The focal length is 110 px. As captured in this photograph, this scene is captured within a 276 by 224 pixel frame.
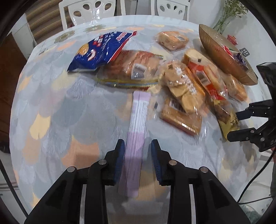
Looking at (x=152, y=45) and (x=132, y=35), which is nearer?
(x=132, y=35)

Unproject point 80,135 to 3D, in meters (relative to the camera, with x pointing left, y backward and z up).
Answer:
(0.073, -0.123, -0.027)

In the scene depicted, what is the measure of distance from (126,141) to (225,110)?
0.531 ft

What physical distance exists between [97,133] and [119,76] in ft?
0.26

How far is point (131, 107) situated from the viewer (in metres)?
0.14

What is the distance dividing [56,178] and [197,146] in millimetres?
211

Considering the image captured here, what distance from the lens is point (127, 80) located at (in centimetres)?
13.5

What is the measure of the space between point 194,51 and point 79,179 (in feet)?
0.88

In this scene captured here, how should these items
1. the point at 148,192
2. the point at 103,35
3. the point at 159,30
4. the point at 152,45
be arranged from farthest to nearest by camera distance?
1. the point at 159,30
2. the point at 152,45
3. the point at 103,35
4. the point at 148,192

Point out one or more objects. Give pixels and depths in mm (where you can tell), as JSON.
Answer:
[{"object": "red-labelled pack", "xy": [207, 80], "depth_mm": 121}, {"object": "blue bag", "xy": [101, 50], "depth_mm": 124}, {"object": "long lilac snack pack", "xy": [137, 130], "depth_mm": 134}, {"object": "wrapped cake", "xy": [172, 40], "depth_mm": 181}, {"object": "round brown woven tray", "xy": [222, 56]}]

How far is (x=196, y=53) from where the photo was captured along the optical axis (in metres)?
0.17

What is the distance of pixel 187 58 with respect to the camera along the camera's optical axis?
0.529 feet

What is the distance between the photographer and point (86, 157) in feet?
0.38

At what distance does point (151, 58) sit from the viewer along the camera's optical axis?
0.495 feet

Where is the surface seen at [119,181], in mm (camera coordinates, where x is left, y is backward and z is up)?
(21, -109, -80)

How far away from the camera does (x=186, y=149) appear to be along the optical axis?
131 millimetres

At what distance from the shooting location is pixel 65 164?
0.11 meters

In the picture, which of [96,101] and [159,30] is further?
[159,30]
